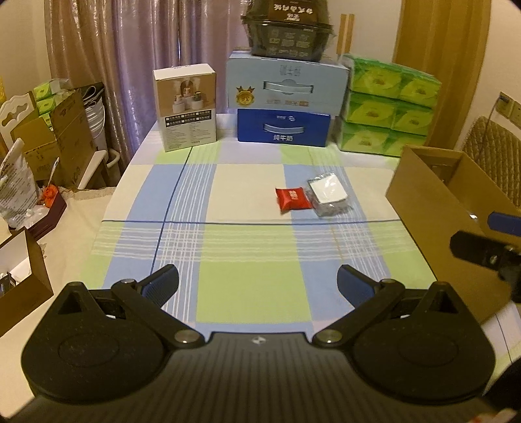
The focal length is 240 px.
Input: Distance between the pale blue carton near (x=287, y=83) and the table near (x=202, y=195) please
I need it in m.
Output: That's roughly 0.306 m.
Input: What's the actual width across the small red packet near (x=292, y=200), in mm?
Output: About 38 mm across.
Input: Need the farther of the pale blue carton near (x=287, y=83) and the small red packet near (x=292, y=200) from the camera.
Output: The pale blue carton, I'd say.
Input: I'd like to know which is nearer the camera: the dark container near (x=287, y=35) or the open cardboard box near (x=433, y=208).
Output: The open cardboard box is closer.
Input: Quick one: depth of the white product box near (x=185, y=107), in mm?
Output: I'd estimate 485 mm.
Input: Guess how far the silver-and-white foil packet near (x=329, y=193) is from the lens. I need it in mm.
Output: 417 mm, roughly.
